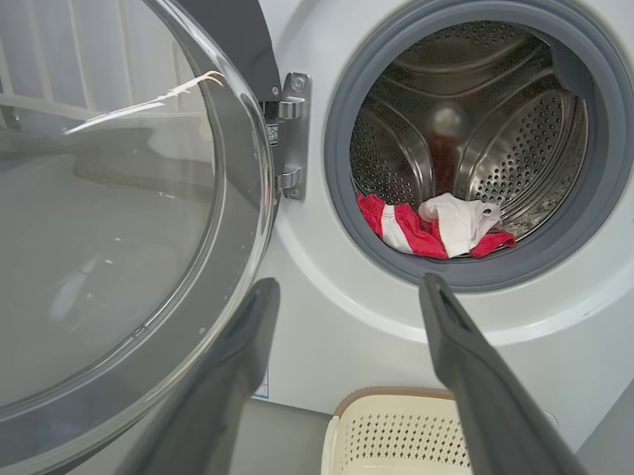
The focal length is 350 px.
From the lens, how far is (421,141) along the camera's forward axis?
2.077ft

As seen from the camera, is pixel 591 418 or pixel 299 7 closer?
pixel 299 7

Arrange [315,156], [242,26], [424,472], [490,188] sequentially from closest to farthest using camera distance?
[242,26], [315,156], [424,472], [490,188]

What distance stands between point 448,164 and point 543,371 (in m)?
0.387

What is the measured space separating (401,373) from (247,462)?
0.845 feet

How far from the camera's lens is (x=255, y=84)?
29.4cm

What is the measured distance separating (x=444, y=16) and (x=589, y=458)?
0.698 metres

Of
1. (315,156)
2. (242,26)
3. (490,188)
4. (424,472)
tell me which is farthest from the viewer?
(490,188)

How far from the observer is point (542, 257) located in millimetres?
384

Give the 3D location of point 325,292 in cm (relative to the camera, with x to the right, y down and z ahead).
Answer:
(1.2, 7.2, 45.8)

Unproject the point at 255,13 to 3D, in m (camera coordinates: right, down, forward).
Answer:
(-0.049, -0.178, 0.273)

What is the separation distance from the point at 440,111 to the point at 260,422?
60.9cm

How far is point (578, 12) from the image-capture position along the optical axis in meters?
0.270

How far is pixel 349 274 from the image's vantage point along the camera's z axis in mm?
456

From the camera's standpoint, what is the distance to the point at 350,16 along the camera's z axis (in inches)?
12.55

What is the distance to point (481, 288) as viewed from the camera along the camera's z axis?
1.370ft

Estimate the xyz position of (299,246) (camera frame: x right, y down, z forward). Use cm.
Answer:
(-2.2, 1.2, 44.8)

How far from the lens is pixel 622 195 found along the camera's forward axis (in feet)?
1.095

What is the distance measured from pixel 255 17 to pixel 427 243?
1.085 feet

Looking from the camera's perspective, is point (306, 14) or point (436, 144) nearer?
point (306, 14)

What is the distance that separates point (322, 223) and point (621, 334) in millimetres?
393

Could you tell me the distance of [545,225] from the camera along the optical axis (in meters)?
0.400
